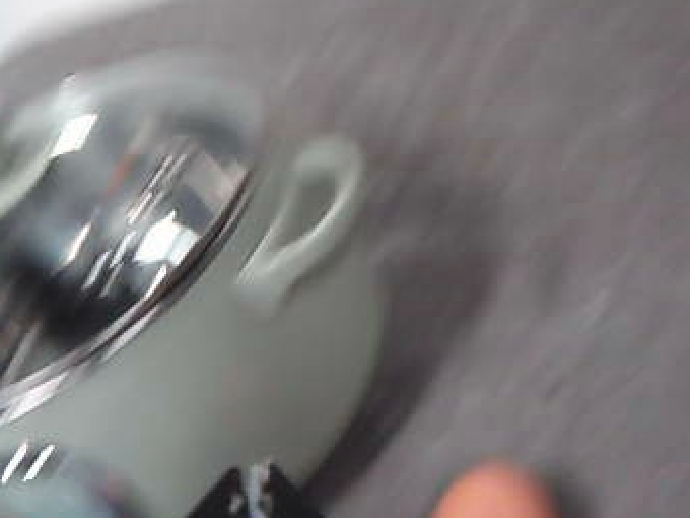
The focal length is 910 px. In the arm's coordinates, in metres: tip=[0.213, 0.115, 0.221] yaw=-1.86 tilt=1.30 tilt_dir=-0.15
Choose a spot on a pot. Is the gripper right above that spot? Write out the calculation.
Pot: at (199, 348)
Going straight down, the gripper lands: below the picture
Offset right in the picture: about -0.068 m
Offset up in the picture: about 0.165 m
Picture right, in the arm's axes = (cos(yaw), sin(yaw)) = (cos(-1.86), sin(-1.86)) = (-0.285, -0.958)
Picture up, in the arm's axes = (-sin(yaw), cos(yaw)) = (0.958, -0.285)
Move = offset right * picture right + offset up * picture up = -0.068 * (-0.285, -0.958) + 0.165 * (0.958, -0.285) = (0.177, 0.018) m
Target = tip + move = (0.213, 0.115) + (0.177, 0.018) = (0.390, 0.133) m
Length of the move = sqrt(0.177^2 + 0.018^2) = 0.178 m
Lined up (within 0.02 m)? 0.178 >= 0.02, so no
